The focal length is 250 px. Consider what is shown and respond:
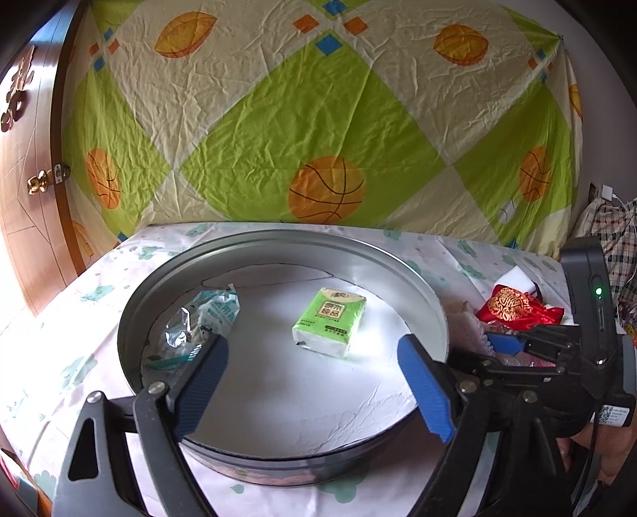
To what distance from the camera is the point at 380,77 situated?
321 mm

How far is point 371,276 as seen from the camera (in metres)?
0.284

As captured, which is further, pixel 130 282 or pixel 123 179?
pixel 123 179

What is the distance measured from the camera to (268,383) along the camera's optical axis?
0.593 feet

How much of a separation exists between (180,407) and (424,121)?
0.513 metres

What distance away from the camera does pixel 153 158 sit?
15.75 inches

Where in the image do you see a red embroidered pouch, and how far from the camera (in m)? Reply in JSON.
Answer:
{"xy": [514, 308], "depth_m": 0.213}

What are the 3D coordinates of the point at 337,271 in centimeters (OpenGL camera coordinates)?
(3.4, 0.1, -31.5)

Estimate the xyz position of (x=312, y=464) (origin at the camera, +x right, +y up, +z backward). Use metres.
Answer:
(0.000, -0.087, -0.084)

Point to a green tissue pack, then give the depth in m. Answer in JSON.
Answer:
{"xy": [329, 321], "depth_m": 0.208}

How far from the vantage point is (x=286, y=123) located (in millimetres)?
376

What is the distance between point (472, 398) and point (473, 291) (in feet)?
1.059

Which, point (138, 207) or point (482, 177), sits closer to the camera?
point (482, 177)

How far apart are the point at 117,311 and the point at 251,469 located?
277 mm

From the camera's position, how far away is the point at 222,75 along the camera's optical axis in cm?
31.9

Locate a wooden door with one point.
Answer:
(24, 190)

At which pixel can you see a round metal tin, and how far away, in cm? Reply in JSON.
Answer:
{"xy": [135, 313], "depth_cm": 17.3}

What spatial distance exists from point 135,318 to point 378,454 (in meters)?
0.225

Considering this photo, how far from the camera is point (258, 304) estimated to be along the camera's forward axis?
27.2 cm

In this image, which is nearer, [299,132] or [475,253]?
[299,132]

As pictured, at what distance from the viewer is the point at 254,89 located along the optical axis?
33.9 cm

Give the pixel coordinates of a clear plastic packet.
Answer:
(194, 326)
